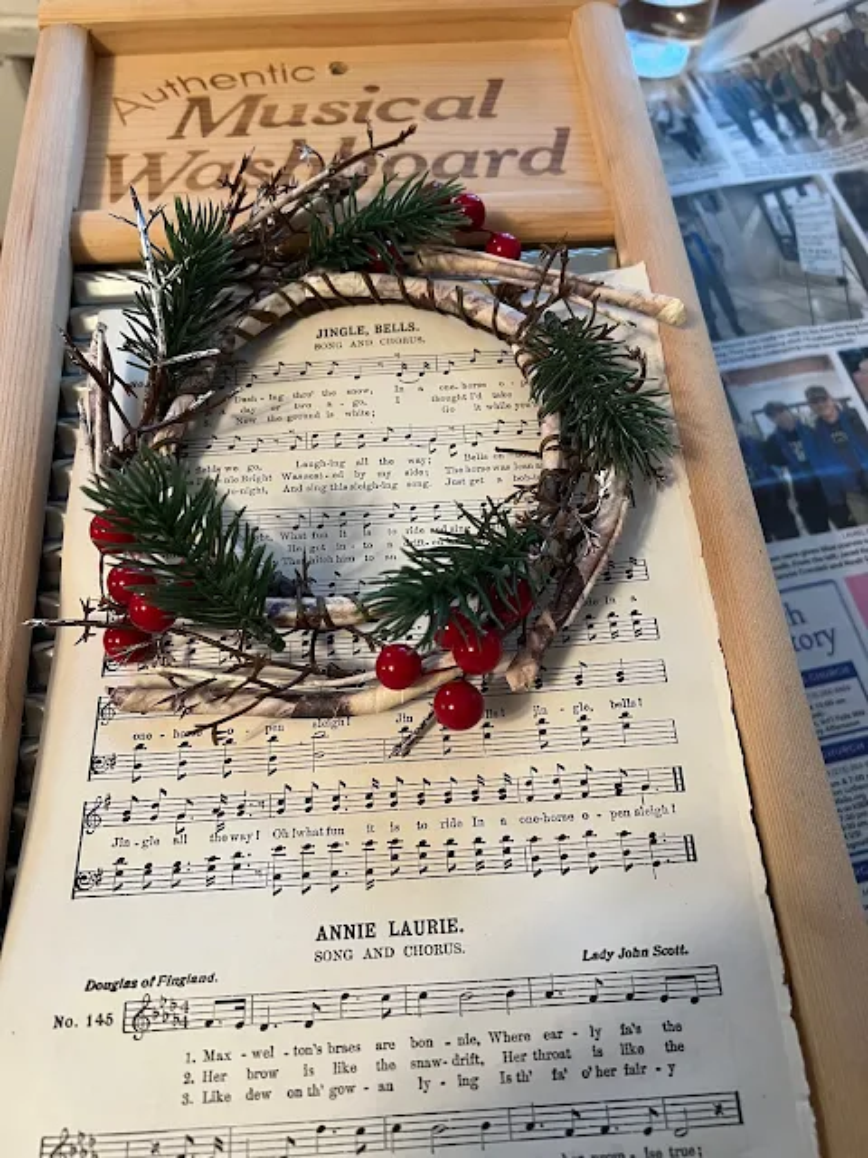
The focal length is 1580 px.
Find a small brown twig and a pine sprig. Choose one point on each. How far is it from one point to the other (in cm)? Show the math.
Small brown twig: pixel (315, 183), depth ≈ 50.8 cm
Pine sprig: pixel (190, 545), depth ≈ 42.5 cm
Gap across the image ≈ 12.1 cm
Depth gap = 50.8 − 42.5 = 8.3 cm
Straight-line distance = √(gap across the image² + depth gap²) = √(12.1² + 8.3²) = 14.7 cm
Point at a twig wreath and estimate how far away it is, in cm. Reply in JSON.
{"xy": [434, 579], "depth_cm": 42.9}
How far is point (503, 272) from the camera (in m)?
0.50
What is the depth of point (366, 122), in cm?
56.9
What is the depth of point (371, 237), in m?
0.51
